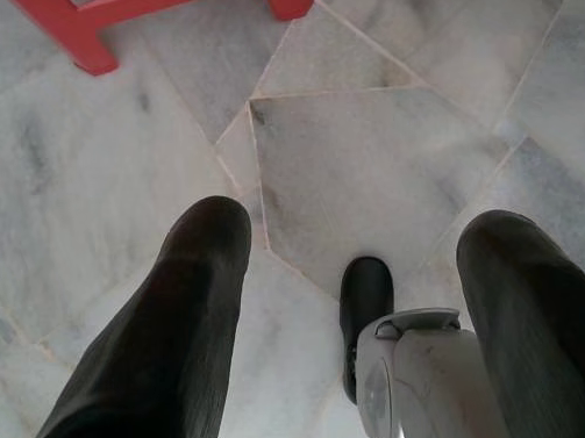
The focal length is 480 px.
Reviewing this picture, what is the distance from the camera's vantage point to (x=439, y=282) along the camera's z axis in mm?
636

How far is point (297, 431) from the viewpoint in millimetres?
649

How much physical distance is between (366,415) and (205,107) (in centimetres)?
47.2

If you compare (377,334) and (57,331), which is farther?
(57,331)

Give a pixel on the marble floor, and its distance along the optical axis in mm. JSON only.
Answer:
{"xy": [364, 155], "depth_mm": 646}

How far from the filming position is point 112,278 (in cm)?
67.4

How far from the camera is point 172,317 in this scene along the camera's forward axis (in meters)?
0.065

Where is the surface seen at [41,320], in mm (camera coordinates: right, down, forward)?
(-353, 142, 683)

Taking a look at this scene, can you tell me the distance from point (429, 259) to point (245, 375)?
299mm

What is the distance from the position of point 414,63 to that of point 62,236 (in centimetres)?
55.0

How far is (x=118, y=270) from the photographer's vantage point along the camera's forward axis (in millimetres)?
673

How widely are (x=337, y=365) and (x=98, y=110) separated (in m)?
0.487

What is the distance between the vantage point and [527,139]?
0.628 metres

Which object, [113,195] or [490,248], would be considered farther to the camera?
[113,195]

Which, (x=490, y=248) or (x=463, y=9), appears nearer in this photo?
(x=490, y=248)

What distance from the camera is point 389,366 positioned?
300mm

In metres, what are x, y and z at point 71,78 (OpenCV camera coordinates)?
(-0.312, -0.199, 0.679)

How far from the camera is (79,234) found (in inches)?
26.72
